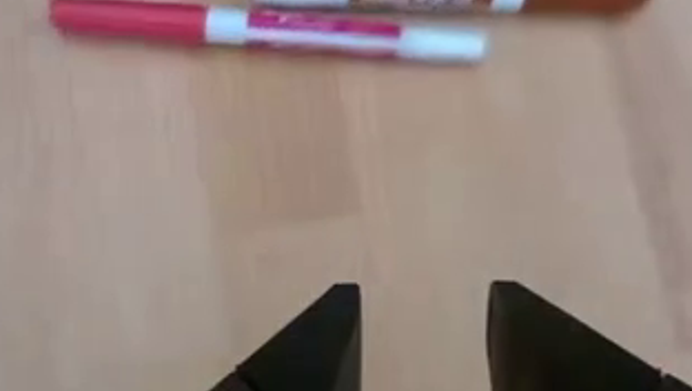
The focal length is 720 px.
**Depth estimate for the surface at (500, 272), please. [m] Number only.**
0.227

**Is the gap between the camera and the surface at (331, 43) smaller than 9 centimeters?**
no

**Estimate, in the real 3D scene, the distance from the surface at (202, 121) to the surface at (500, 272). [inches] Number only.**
4.1

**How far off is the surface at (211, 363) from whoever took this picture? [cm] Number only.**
21.1

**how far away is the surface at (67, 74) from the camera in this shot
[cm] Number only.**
22.6

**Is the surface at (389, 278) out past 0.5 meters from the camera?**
no

